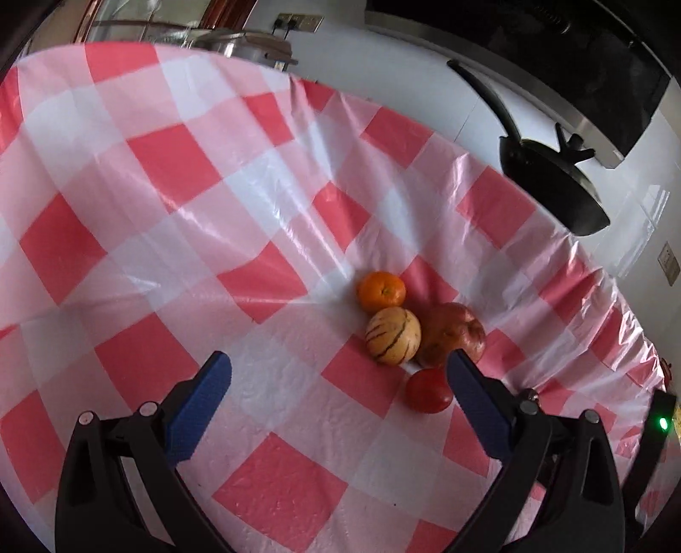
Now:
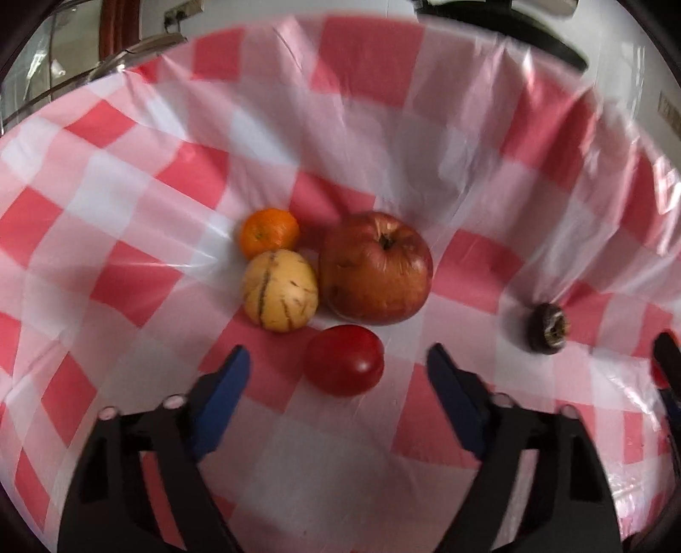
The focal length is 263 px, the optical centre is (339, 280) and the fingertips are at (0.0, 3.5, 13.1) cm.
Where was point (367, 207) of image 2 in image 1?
[450, 297]
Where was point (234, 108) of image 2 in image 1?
[391, 185]
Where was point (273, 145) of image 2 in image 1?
[409, 230]
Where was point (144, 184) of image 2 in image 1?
[303, 205]
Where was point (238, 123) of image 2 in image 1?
[390, 198]
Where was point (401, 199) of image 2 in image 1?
[472, 300]
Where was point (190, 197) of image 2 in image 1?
[333, 235]
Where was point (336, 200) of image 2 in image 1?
[432, 285]
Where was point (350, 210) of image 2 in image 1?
[439, 295]
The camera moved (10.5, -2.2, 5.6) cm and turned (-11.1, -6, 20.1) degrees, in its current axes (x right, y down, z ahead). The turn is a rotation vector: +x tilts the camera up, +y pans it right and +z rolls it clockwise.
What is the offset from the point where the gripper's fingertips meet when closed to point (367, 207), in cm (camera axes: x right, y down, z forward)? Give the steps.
Same point in image 1: (450, 297)
Lens distortion: too large to triangulate
Estimated depth ≈ 16.7 cm
Right of the camera = (x - centre x) × depth / focal length = (367 - 339) × 16.7 / 263 = 1.8 cm
Down from the camera = (y - centre y) × depth / focal length = (207 - 280) × 16.7 / 263 = -4.6 cm
Offset = (right, down, depth) - fingertips = (1.8, -4.6, 16.7) - (0.0, 3.5, 13.1) = (1.8, -8.1, 3.6) cm
Would closing now pinch that exact spot? no
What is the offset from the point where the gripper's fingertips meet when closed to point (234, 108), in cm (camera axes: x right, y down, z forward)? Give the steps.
Same point in image 1: (391, 185)
Lens distortion: too large to triangulate
Estimated depth ≈ 14.5 cm
Right of the camera ≈ -7.4 cm
Down from the camera ≈ -12.1 cm
Offset = (right, down, depth) - fingertips = (-7.4, -12.1, 14.5) - (0.0, 3.5, 13.1) = (-7.4, -15.6, 1.4) cm
Would closing now pinch that exact spot? no
